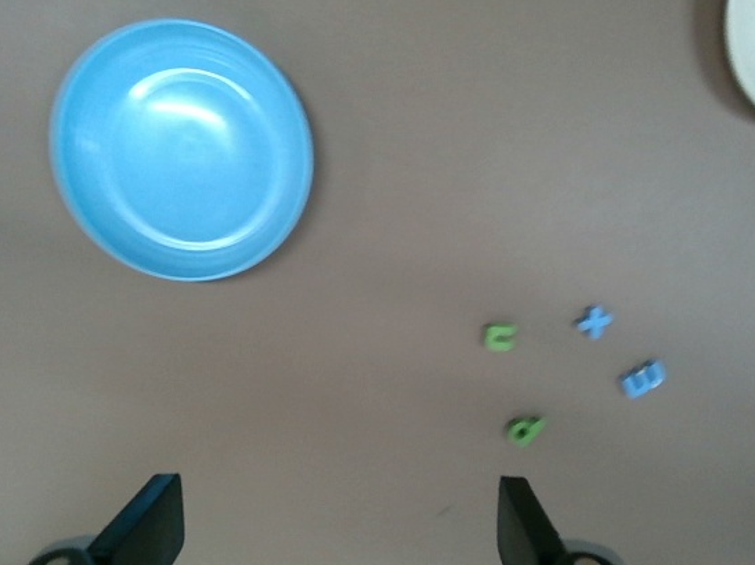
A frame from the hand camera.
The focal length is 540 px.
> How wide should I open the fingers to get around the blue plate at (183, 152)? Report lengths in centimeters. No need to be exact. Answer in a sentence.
The span of the blue plate at (183, 152) from edge to edge is 20 cm.
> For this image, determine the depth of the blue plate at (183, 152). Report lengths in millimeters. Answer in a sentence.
The z-distance from the camera to the blue plate at (183, 152) is 438 mm.
